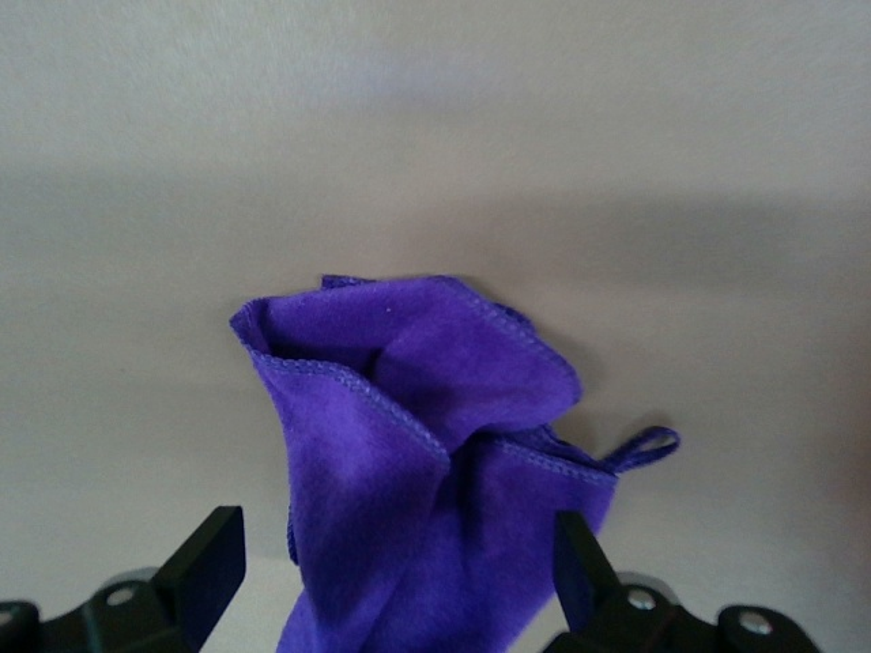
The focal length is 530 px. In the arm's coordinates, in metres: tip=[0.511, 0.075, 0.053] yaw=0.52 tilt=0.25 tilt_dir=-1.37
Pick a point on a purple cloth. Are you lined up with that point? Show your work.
Purple cloth: at (415, 391)
Going straight down, the gripper lands at: (404, 520)
Error right in the picture ≈ 0.001 m
Error up in the picture ≈ 0.027 m
Picture right, in the arm's axes = (cos(yaw), sin(yaw)) = (cos(0.52), sin(0.52)) = (0.868, 0.497)
Picture up, in the arm's axes = (-sin(yaw), cos(yaw)) = (-0.497, 0.868)
Move = error right × picture right + error up × picture up = 0.001 × (0.868, 0.497) + 0.027 × (-0.497, 0.868) = (-0.013, 0.024) m
Target = tip + move = (0.511, 0.075) + (-0.013, 0.024) = (0.498, 0.099) m
Length of the move = √((-0.013)² + 0.024²) = 0.027 m
Lined up (within 0.02 m)? 0.027 ≥ 0.02, so no
